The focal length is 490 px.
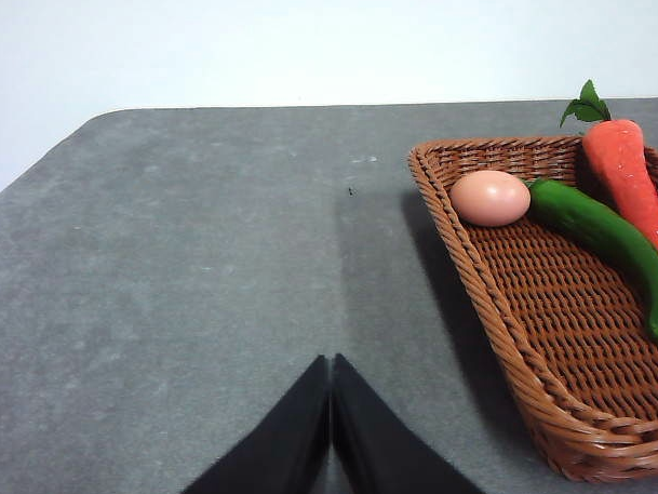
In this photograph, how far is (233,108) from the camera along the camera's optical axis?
722 millimetres

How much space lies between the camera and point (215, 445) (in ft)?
0.803

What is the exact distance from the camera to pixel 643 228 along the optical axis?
1.103ft

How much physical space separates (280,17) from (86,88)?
0.286m

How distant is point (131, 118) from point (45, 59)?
5.04 inches

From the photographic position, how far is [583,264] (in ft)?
1.132

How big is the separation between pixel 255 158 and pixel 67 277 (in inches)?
9.97

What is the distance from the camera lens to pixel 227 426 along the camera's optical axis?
254 millimetres

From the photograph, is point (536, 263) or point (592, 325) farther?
point (536, 263)

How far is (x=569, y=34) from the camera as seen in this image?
0.691 metres

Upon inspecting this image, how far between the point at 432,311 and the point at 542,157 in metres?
0.189

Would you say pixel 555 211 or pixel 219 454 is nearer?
pixel 219 454

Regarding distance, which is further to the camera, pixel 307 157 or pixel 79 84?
pixel 79 84

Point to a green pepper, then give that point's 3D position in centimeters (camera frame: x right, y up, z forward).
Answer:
(604,240), at (19.0, 0.4, 34.0)

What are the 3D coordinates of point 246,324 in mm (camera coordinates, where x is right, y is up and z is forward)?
(-54, -51, 320)

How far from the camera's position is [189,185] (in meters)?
0.500

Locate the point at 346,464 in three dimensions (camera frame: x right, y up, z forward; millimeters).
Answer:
(3, -43, 97)

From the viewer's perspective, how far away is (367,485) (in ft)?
0.235
